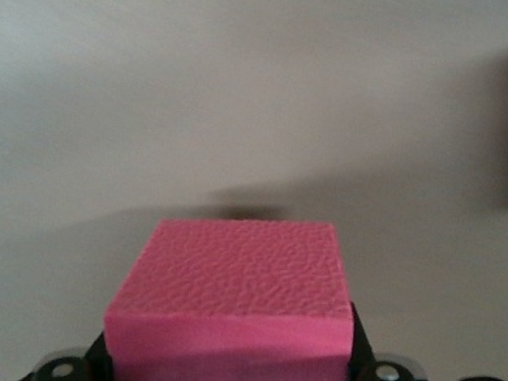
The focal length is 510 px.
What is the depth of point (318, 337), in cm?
11.8
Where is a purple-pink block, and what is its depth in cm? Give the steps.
Pixel: (231, 324)
Edge pixels: (106, 337), (351, 337)
Size in pixels = 351 - 106 = 245 px
Actual size ~ 5.9 cm
Distance from the camera = focal length * actual size / size in pixels = 510 * 5.9 / 245 = 12.3 cm
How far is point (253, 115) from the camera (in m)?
0.195
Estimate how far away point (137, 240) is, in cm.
20.8
